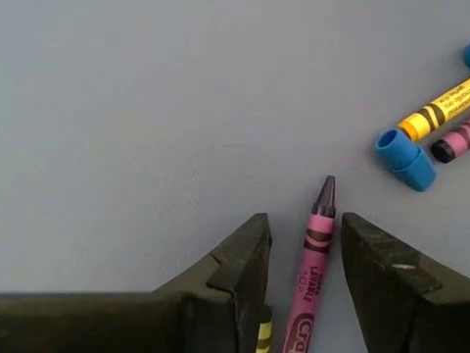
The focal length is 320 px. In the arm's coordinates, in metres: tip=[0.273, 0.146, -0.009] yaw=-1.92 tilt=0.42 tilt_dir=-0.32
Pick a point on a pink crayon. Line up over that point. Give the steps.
Pink crayon: pixel (317, 243)
Spot straight below the gripper: (306, 228)
Gap right in the picture ≈ 0.003 m
Gap up in the picture ≈ -0.004 m
Picture right, in the arm's axes = (cos(yaw), sin(yaw)) = (cos(-1.92), sin(-1.92)) = (-0.342, -0.940)
Picture up, in the arm's axes = (-sin(yaw), cos(yaw)) = (0.940, -0.342)
Move = gap right · picture right + gap up · picture up = 0.003 · (-0.342, -0.940) + (-0.004) · (0.940, -0.342) = (-0.005, -0.001) m
Target = tip + move = (0.273, 0.146) + (-0.005, -0.001) = (0.268, 0.145) m
Length of the move = √((-0.005)² + (-0.001)²) = 0.005 m
Already lined up (within 0.02 m)? 0.005 < 0.02, so yes
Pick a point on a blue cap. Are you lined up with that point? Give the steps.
Blue cap: pixel (404, 157)
Spot straight below the gripper: (306, 228)
Gap right in the picture ≈ 0.031 m
Gap up in the picture ≈ 0.023 m
Picture right, in the arm's axes = (cos(yaw), sin(yaw)) = (cos(-1.92), sin(-1.92)) = (-0.342, -0.940)
Picture up, in the arm's axes = (-sin(yaw), cos(yaw)) = (0.940, -0.342)
Move = gap right · picture right + gap up · picture up = 0.031 · (-0.342, -0.940) + 0.023 · (0.940, -0.342) = (0.011, -0.037) m
Target = tip + move = (0.273, 0.146) + (0.011, -0.037) = (0.284, 0.109) m
Length of the move = √(0.011² + (-0.037)²) = 0.039 m
Lined up (within 0.02 m)? 0.039 ≥ 0.02, so no
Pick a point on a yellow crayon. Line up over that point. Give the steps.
Yellow crayon: pixel (451, 103)
Spot straight below the gripper: (306, 228)
Gap right in the picture ≈ 0.049 m
Gap up in the picture ≈ 0.042 m
Picture right, in the arm's axes = (cos(yaw), sin(yaw)) = (cos(-1.92), sin(-1.92)) = (-0.342, -0.940)
Picture up, in the arm's axes = (-sin(yaw), cos(yaw)) = (0.940, -0.342)
Move = gap right · picture right + gap up · picture up = 0.049 · (-0.342, -0.940) + 0.042 · (0.940, -0.342) = (0.023, -0.060) m
Target = tip + move = (0.273, 0.146) + (0.023, -0.060) = (0.296, 0.086) m
Length of the move = √(0.023² + (-0.060)²) = 0.064 m
Already lined up (within 0.02 m)? 0.064 ≥ 0.02, so no
